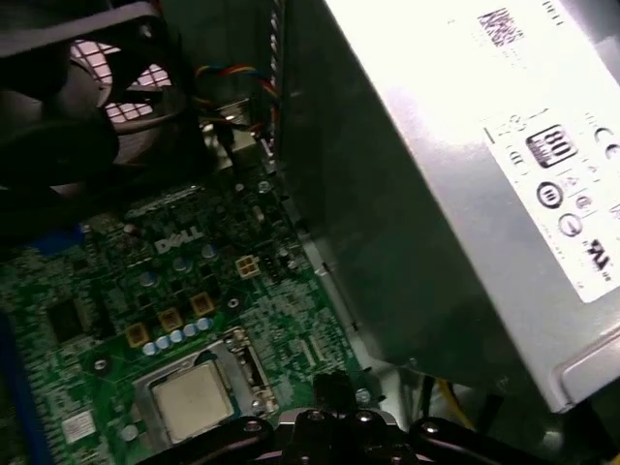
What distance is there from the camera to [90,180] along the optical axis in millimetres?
155

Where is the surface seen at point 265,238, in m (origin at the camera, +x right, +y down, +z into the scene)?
(-0.025, 0.001, 0.220)

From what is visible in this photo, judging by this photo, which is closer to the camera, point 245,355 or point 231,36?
point 231,36

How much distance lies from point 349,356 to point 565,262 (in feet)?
0.469

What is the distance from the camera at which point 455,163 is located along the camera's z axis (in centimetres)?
8.8

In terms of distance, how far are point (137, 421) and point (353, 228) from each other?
0.482 feet

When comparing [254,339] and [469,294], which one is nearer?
[469,294]

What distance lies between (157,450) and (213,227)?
0.117m

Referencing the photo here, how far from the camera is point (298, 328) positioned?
21.0 centimetres

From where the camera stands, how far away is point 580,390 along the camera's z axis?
7.8 cm

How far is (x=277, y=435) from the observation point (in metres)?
0.103

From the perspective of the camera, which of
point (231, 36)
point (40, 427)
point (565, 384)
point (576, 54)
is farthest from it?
point (40, 427)

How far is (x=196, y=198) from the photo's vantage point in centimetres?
22.0

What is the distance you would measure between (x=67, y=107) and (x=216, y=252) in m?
0.113

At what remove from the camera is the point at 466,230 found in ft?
0.276

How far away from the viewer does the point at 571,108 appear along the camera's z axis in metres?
0.094

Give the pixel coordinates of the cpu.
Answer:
(191, 399)

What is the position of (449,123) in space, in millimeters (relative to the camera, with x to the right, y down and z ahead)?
(33, -27, 90)
